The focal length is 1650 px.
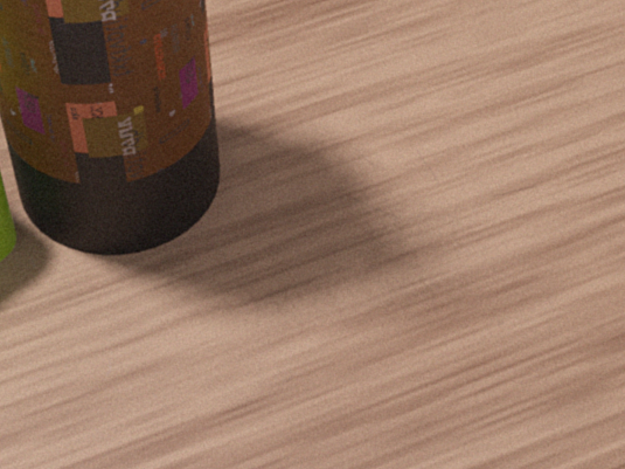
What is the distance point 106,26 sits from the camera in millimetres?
517

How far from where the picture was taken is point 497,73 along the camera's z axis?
2.167 feet

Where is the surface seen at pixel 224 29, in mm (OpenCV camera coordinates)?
(-36, -84, 678)

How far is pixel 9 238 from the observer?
0.60 meters

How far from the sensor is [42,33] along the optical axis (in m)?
0.52

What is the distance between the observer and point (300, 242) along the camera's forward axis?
0.61 metres

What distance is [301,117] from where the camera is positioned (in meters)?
0.65

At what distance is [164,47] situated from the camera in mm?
537

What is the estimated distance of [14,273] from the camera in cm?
60.2

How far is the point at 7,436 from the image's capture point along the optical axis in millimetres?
559
